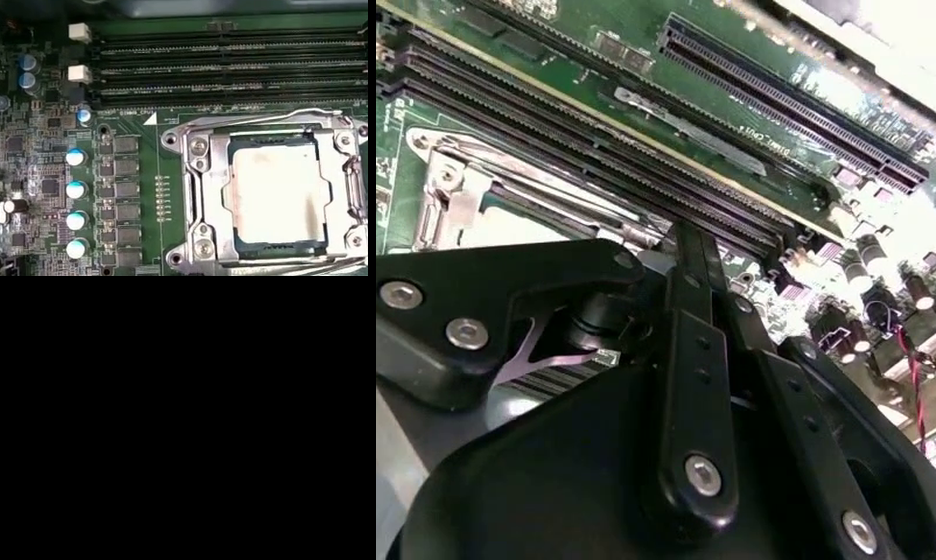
- depth of the spot at (223, 100)
A) 190 mm
B) 99 mm
- A
- i need the depth for the spot at (208, 159)
A) 666 mm
B) 182 mm
C) 348 mm
D) 1275 mm
- B
- does the cpu at (279, 196) exceed 430 mm in distance from the camera
A) No
B) Yes
- A
- how far away is the spot at (92, 129) from the camera in this shot
A) 184 mm
B) 778 mm
C) 90 mm
D) 378 mm
- A
- Give me the range from the camera to the spot at (340, 50).
A) 302 mm
B) 195 mm
C) 125 mm
- B
- i need the depth for the spot at (286, 219)
A) 175 mm
B) 278 mm
C) 111 mm
D) 70 mm
- A
- At what distance from the camera does the spot at (99, 197) appear?
A) 82 mm
B) 179 mm
- B
